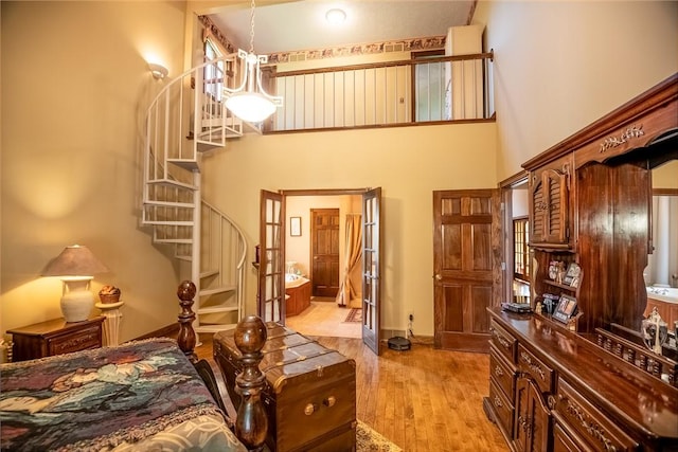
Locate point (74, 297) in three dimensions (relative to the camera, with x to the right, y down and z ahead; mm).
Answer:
(-2262, 617, 2652)

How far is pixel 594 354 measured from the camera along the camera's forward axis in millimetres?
1475

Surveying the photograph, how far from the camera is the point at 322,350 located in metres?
1.99

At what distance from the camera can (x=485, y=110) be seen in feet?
14.3

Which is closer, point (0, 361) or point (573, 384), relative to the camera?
point (573, 384)

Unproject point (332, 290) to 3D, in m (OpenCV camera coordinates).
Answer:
(-0.16, 1.48, 7.08)

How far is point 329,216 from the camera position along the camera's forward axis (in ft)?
23.8

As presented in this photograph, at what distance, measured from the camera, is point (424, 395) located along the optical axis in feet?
9.08

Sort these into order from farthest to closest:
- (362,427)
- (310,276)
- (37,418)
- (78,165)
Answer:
(310,276)
(78,165)
(362,427)
(37,418)

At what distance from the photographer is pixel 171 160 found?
359 cm

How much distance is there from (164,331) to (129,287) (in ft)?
2.78

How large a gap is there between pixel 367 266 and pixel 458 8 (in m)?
4.32

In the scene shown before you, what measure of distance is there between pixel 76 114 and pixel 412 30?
510cm

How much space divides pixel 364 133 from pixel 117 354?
3.62 metres

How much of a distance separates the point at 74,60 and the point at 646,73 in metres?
4.38

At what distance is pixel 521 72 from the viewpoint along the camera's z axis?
3049 millimetres

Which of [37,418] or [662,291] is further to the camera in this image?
[662,291]

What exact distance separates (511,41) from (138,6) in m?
4.35

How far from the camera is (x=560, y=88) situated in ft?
7.54

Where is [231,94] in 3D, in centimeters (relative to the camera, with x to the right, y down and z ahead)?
(-92, -112, 264)

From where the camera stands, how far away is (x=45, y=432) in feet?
3.24

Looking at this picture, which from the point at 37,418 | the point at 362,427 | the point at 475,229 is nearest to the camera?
the point at 37,418

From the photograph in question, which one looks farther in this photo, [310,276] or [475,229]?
[310,276]
